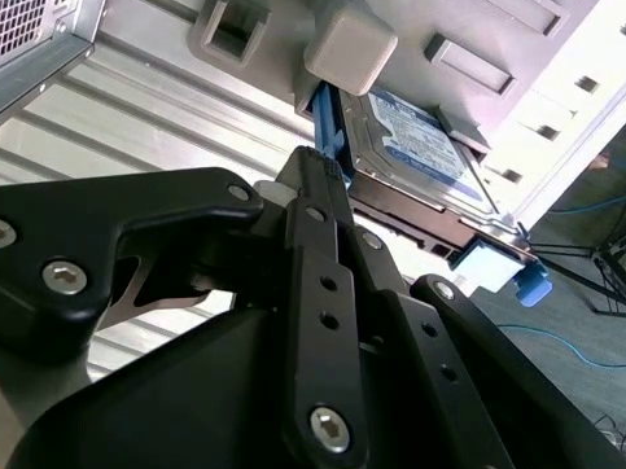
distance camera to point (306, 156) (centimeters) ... 16
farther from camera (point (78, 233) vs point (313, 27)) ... point (313, 27)
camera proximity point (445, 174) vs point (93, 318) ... point (93, 318)
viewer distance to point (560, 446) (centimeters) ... 9
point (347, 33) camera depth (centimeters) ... 19
